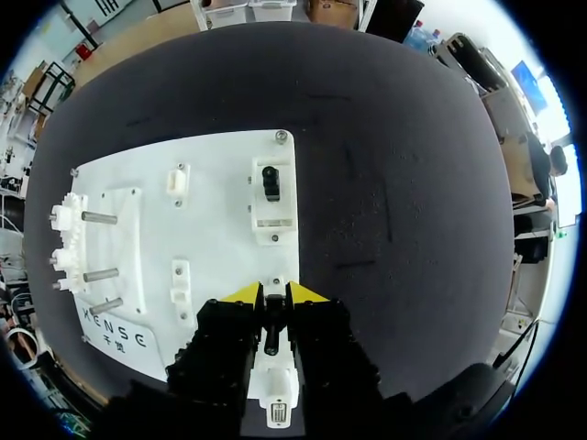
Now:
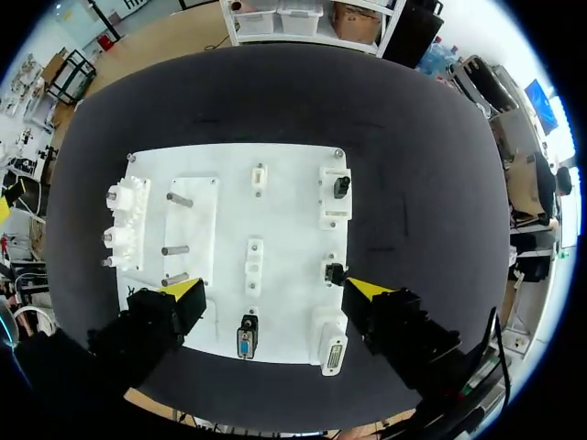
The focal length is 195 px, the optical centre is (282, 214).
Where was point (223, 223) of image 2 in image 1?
[146, 241]
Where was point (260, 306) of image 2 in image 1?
hidden
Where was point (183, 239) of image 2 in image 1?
[114, 261]
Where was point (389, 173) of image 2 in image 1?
[361, 158]
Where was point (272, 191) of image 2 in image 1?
[195, 197]
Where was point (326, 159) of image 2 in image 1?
[263, 147]
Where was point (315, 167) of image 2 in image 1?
[248, 159]
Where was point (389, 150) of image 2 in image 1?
[359, 128]
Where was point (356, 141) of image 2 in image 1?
[311, 119]
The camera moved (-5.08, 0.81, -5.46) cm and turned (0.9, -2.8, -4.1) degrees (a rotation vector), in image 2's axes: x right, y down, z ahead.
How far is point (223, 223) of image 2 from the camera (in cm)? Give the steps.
Same point in image 1: (146, 241)
Lens distortion: too large to triangulate
Estimated depth ≈ 19.8 cm
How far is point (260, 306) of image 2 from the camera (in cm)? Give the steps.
Same point in image 1: hidden, so can't triangulate
Estimated depth ≈ 18.8 cm
